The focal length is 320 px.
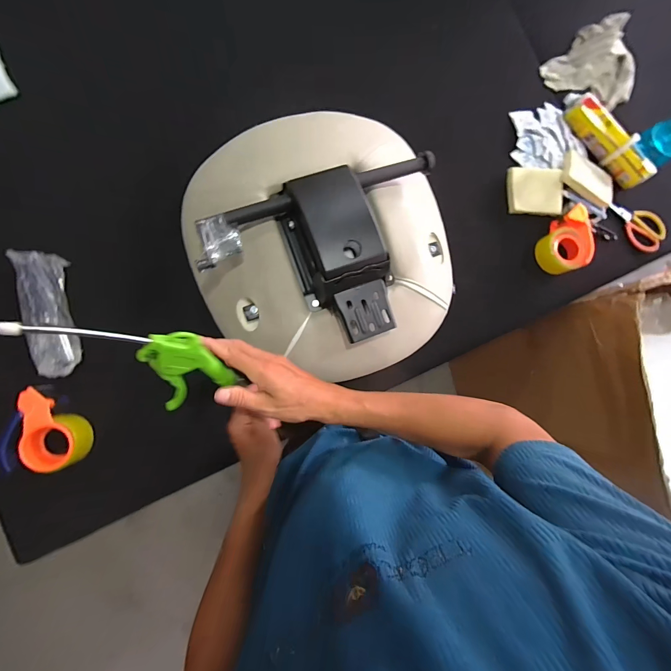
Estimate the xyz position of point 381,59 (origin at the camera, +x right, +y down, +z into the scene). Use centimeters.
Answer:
(24.4, -147.7, 170.7)

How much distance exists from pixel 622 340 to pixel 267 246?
768 mm

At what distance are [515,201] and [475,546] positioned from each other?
2.532 ft

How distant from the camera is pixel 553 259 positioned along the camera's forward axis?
0.74 metres

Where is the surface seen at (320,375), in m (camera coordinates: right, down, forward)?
(-0.028, 0.074, 0.591)

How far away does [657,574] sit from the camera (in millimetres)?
190

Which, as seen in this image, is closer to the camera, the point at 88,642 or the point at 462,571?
the point at 462,571

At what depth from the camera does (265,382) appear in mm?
380

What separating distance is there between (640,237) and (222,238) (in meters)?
1.00

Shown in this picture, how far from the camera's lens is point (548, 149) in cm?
77.8

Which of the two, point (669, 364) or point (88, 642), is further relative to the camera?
point (88, 642)

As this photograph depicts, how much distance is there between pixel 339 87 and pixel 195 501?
8.343ft

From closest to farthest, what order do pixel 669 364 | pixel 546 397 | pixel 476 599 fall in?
pixel 476 599 < pixel 546 397 < pixel 669 364

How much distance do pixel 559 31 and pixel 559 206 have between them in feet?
2.87

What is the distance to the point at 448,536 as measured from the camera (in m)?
0.26

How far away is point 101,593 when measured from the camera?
4.511 ft

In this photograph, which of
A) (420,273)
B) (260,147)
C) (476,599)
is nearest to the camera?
(476,599)

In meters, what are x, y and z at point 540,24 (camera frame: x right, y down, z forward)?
(0.710, -1.075, 1.103)

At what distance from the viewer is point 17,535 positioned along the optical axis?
57.2 centimetres

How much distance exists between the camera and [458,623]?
19.8 centimetres

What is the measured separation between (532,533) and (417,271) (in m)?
0.47

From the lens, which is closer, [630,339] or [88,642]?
[630,339]

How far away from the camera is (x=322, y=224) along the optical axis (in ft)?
1.67
